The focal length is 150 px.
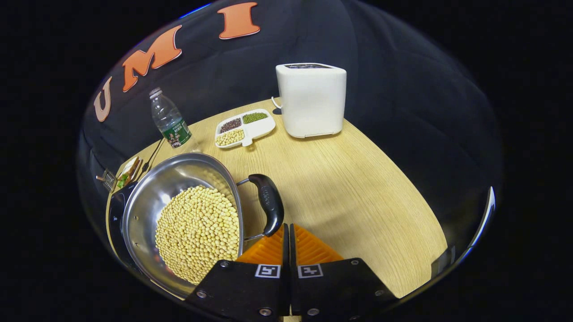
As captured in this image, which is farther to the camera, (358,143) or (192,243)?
(358,143)

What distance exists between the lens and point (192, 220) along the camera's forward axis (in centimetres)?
17.2

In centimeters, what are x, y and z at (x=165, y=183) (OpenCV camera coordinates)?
(-23.4, 4.1, 20.2)

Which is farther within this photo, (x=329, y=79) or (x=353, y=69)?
(x=353, y=69)

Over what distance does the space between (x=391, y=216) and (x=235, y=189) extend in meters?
0.208

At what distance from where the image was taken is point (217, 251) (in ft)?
0.453

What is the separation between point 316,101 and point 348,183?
0.164 m

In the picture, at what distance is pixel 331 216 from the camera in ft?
0.558

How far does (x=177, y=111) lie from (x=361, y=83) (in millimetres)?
752

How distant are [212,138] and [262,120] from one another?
0.154m

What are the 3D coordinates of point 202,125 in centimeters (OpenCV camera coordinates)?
(-30.7, -16.1, 44.2)

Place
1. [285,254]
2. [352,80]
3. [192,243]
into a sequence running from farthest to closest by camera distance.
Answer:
[352,80] → [192,243] → [285,254]

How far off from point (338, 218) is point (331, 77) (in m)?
0.246

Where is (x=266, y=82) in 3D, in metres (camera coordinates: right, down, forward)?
(-0.092, -0.419, 0.538)

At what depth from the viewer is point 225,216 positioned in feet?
0.565

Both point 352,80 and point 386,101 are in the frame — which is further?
point 352,80

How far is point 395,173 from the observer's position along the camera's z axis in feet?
0.650

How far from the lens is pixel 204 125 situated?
43.9 cm

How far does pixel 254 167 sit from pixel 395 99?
25.92 inches

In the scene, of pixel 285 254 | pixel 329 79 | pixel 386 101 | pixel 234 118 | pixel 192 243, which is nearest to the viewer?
pixel 285 254

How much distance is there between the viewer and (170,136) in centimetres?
23.1

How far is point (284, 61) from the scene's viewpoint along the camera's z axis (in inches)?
18.99

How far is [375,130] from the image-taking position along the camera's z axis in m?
0.622
